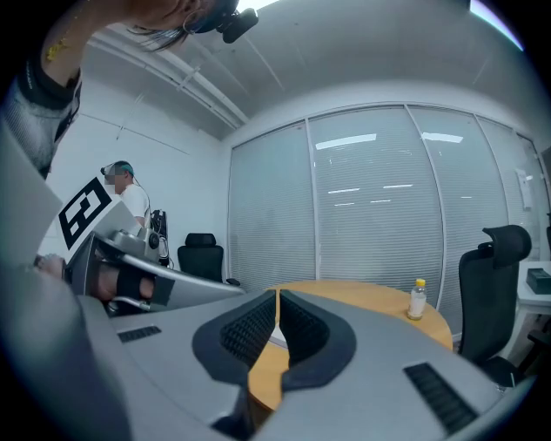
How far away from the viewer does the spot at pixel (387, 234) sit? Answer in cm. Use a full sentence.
From the viewpoint of this photo, the spot at pixel (387, 234) is 83.7 cm away.
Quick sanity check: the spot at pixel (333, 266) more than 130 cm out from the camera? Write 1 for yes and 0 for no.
0
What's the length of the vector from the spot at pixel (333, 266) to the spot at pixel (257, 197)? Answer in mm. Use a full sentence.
The actual distance between the spot at pixel (333, 266) and the spot at pixel (257, 197) is close to 1011 mm.
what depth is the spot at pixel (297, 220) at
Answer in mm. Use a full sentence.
Measured from the camera, the spot at pixel (297, 220) is 1193 mm away.
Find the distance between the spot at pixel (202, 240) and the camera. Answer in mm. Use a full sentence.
Along the camera's viewing axis, the spot at pixel (202, 240) is 1366 mm out.
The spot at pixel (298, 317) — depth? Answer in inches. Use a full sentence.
The depth of the spot at pixel (298, 317) is 2.7 in.
